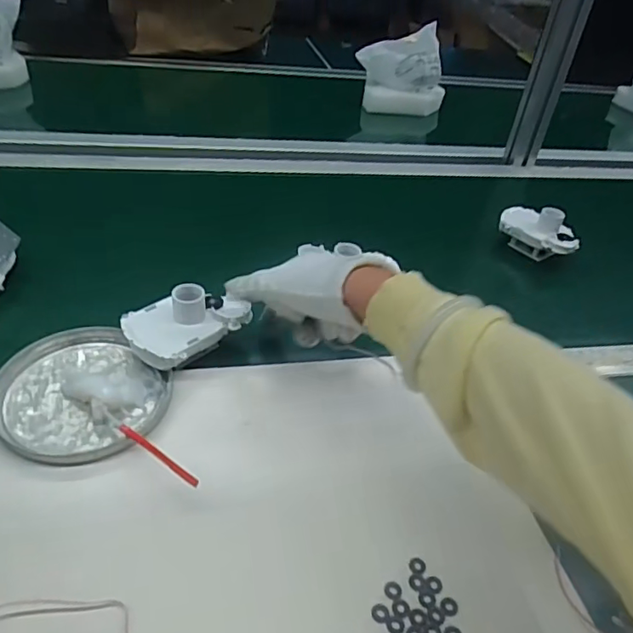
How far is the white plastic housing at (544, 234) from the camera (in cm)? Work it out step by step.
Edges: (499, 231), (572, 231)
Physical size ≈ 9.1 cm
Size in the image = 572 − 499 = 73 px
Focal length ≈ 550 px
Depth = focal length × physical size / size in the image = 550 × 9.1 / 73 = 68.6 cm
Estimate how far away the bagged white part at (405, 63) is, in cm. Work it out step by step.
Edges: (426, 24), (426, 116)
Physical size ≈ 18.1 cm
Size in the image = 116 − 24 = 92 px
Depth = focal length × physical size / size in the image = 550 × 18.1 / 92 = 108.2 cm
